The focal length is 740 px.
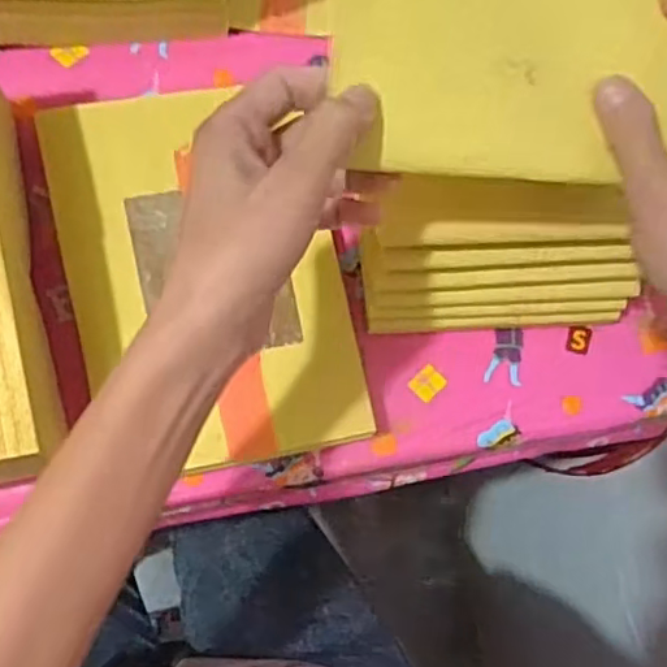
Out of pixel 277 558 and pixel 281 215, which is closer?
pixel 281 215

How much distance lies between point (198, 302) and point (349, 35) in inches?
5.13

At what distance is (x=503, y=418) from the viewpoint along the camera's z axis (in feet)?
1.56

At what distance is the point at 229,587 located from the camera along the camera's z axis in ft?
1.93

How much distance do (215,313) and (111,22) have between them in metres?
0.29

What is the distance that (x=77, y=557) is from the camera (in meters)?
0.27

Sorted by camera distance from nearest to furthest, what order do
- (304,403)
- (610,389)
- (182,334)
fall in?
(182,334) → (304,403) → (610,389)

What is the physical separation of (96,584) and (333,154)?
19.1 centimetres

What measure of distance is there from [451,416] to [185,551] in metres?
0.30

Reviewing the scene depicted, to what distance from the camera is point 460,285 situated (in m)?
0.44

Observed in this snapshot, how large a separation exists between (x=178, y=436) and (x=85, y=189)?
0.22 m

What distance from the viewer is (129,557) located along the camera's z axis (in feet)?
0.95

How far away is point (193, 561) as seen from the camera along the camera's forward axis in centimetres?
62.8

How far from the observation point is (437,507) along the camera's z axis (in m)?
1.23

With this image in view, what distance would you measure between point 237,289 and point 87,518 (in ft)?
0.34

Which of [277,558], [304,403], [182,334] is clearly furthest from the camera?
[277,558]

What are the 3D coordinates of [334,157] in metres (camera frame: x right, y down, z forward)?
(0.000, -0.062, 0.290)

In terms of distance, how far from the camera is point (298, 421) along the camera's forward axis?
43.3cm

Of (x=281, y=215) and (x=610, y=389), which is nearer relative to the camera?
(x=281, y=215)

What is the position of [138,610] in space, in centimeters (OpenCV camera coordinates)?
(-17.8, 25.4, 63.1)

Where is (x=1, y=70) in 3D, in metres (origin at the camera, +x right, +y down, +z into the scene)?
(-0.206, -0.155, 0.486)

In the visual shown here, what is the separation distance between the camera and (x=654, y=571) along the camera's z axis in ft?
2.17

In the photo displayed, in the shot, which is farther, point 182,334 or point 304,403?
point 304,403
